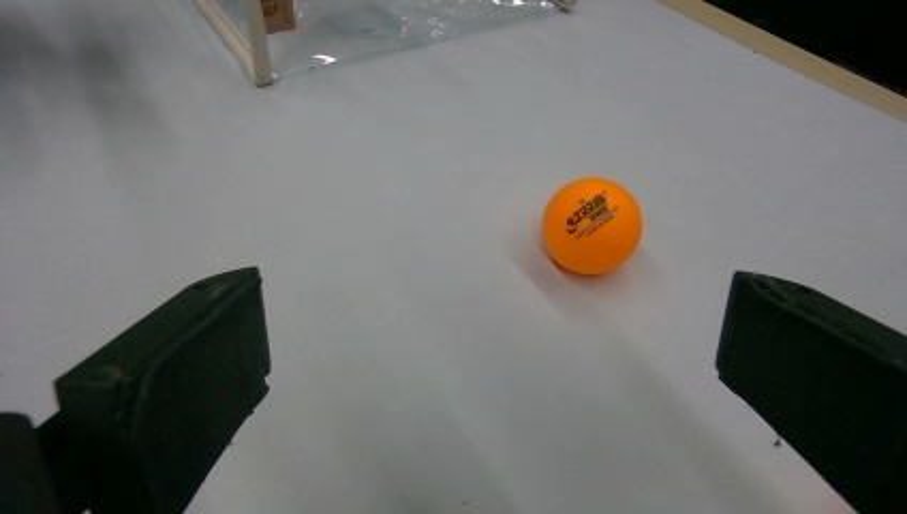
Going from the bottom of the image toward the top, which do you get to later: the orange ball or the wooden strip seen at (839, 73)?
the wooden strip

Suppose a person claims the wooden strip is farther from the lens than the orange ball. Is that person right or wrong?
right

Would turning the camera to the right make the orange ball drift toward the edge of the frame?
no

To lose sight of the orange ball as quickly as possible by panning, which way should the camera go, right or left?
left

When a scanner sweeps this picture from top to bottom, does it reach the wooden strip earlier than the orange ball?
yes

